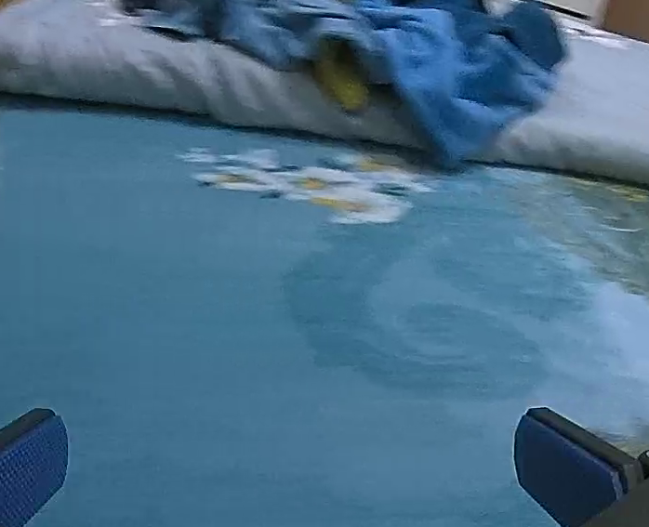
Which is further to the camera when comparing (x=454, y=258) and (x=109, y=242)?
(x=454, y=258)

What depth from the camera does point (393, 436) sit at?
32.9 cm

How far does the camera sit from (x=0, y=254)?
0.39m

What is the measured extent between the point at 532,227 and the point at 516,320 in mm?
160

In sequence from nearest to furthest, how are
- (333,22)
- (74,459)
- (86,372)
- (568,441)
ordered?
(568,441) < (74,459) < (86,372) < (333,22)

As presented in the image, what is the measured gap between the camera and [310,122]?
643 mm

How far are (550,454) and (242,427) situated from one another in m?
0.21

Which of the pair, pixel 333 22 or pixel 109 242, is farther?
pixel 333 22

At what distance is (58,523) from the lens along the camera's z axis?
0.24m

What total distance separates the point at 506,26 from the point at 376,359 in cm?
55.5

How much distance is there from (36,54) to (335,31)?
27.7 cm

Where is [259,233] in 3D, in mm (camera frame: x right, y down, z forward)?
(-45, -21, 484)

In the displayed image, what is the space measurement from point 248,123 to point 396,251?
0.740ft

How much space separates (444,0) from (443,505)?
70.1cm

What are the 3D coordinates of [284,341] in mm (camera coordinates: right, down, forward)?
(-22, 43, 379)

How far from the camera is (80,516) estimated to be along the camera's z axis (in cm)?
24.9

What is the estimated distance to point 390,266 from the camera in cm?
47.8

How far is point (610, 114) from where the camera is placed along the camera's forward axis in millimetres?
801

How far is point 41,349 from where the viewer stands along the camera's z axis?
327 millimetres

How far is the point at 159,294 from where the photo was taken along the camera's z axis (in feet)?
1.29

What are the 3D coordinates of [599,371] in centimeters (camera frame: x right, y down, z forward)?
(17.2, 6.8, 40.6)

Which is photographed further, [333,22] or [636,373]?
[333,22]

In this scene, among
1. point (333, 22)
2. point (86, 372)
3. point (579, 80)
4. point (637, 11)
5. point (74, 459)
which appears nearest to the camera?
point (74, 459)
